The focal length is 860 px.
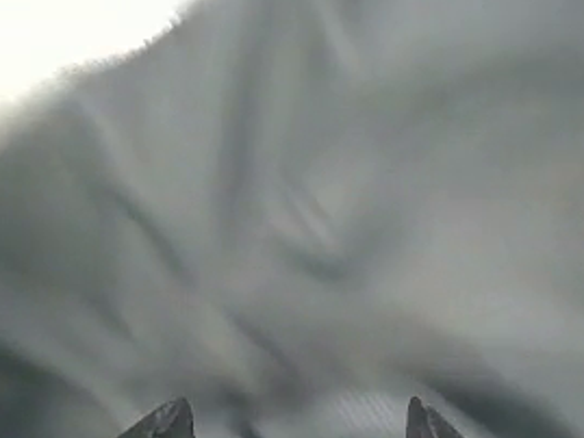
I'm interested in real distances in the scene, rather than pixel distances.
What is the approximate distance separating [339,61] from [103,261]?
98mm

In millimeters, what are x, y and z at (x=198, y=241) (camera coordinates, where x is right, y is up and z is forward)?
(-29, -7, 266)

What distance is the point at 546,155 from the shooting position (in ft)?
0.770

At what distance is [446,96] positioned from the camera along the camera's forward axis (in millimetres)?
240

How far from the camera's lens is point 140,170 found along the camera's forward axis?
0.882 feet

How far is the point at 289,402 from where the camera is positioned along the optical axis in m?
0.264

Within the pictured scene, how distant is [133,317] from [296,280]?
5.7 centimetres

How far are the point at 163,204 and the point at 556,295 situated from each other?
12.1 cm

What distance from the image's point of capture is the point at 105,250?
276 millimetres

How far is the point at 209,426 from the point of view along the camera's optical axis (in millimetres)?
273

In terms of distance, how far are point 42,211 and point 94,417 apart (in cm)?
7.0

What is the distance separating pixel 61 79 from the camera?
10.74 inches

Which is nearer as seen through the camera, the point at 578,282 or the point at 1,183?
the point at 578,282

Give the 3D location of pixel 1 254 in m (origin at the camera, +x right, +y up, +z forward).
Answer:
(-0.096, -0.012, 0.287)

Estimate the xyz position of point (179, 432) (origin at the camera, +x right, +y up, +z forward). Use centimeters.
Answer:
(-1.8, -3.3, 13.2)

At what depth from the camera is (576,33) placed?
0.752 ft

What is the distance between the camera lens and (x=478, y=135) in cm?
23.9

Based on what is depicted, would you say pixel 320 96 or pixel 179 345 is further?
pixel 179 345

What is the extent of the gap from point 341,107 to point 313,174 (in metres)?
0.021

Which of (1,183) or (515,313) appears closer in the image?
(515,313)

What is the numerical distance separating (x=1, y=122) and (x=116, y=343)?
7.9cm
